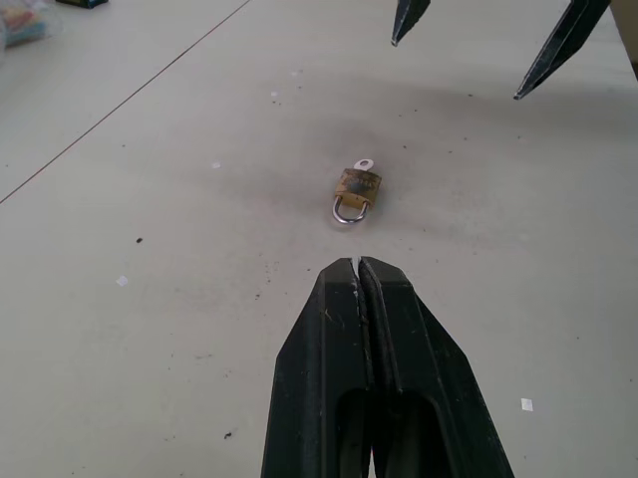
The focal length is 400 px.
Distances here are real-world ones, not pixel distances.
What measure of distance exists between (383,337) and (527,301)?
0.15 m

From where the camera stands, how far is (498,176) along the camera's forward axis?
24.4 centimetres

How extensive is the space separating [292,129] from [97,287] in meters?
0.15

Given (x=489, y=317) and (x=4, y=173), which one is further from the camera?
(x=4, y=173)

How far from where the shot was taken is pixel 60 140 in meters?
0.25

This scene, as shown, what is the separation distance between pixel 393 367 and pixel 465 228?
17.1cm

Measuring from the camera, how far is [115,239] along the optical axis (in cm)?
20.3

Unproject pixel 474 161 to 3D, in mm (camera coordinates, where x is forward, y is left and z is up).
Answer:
(252, -100, 51)

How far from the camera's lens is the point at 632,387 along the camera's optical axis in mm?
158

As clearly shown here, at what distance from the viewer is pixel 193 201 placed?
0.22 meters

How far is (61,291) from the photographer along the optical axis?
18.2cm

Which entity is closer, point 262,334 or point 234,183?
point 262,334

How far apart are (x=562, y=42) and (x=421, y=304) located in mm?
168

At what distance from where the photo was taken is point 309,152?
9.94 inches

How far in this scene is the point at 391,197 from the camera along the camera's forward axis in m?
0.23

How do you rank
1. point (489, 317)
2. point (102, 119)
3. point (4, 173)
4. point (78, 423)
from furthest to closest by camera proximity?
point (102, 119) > point (4, 173) > point (489, 317) > point (78, 423)

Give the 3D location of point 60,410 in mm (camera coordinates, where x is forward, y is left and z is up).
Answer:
(148, 98, -65)

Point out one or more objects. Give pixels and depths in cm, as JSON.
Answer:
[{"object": "padlock", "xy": [356, 188], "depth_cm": 22.1}]
